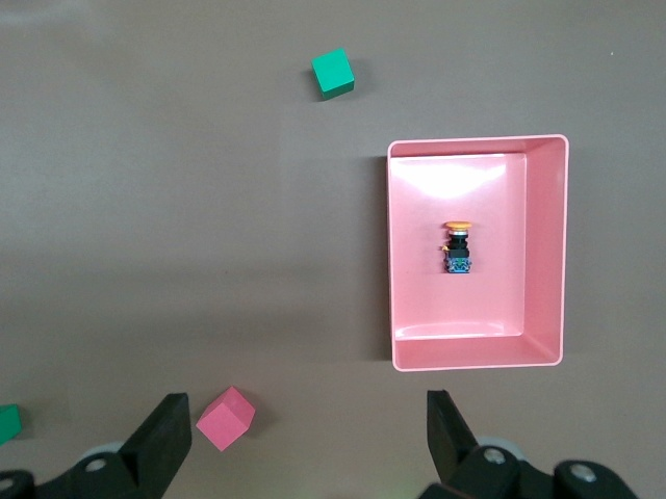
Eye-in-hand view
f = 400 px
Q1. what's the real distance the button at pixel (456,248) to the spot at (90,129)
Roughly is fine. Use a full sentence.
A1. The real-world distance between the button at pixel (456,248) and the spot at (90,129) is approximately 607 mm.

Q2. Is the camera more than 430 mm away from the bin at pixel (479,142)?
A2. yes

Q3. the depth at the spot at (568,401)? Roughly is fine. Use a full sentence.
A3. The picture puts the spot at (568,401) at a depth of 680 mm.

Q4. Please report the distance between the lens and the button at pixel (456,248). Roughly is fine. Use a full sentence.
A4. Along the camera's viewing axis, the button at pixel (456,248) is 623 mm out.

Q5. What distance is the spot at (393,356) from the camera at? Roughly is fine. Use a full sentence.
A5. From the look of it, the spot at (393,356) is 576 mm from the camera.

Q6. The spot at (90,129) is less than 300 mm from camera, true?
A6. no

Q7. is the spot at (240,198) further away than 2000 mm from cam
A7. no

